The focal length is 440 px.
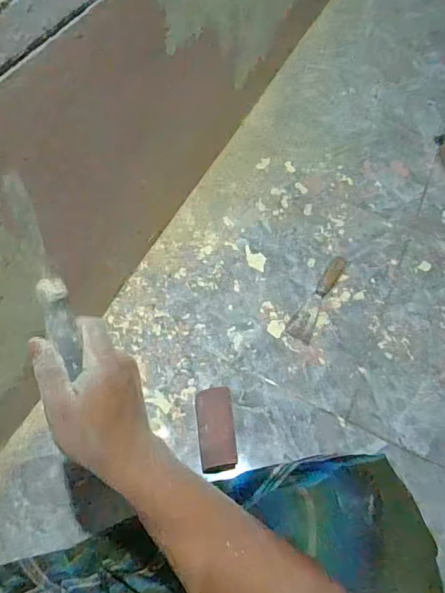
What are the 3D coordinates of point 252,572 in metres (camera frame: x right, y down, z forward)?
(0.023, 0.213, 0.350)

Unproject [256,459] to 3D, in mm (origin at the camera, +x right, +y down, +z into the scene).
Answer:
(46, 220, 607)

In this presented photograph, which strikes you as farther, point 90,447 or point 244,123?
point 244,123

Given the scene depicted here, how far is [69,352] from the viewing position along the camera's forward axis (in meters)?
0.342

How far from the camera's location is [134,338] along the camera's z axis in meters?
0.691

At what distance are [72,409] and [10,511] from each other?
0.337 metres

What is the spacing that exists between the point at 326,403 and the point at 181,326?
0.817ft

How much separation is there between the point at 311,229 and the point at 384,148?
1.012ft

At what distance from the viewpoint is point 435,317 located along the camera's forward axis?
72.8cm

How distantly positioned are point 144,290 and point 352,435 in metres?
0.388

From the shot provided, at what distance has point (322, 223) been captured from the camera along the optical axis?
81.4 centimetres

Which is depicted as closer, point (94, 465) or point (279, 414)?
point (94, 465)

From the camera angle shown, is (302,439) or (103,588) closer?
(103,588)

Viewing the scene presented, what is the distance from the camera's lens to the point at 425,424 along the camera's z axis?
65.1 centimetres

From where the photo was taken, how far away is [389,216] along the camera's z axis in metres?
0.819

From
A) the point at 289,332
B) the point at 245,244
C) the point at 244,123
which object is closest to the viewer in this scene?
the point at 289,332

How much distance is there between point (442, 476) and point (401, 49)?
952mm

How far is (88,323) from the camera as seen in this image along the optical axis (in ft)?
1.143

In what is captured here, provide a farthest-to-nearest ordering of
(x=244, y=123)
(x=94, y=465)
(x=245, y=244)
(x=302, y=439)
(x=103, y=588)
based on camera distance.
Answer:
(x=244, y=123), (x=245, y=244), (x=302, y=439), (x=103, y=588), (x=94, y=465)

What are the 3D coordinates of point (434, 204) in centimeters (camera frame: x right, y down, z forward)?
(40.8, -17.7, 84.1)

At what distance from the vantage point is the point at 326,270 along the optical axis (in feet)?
2.488

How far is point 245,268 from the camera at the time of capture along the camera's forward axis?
29.99 inches

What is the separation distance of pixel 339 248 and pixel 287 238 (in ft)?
0.308
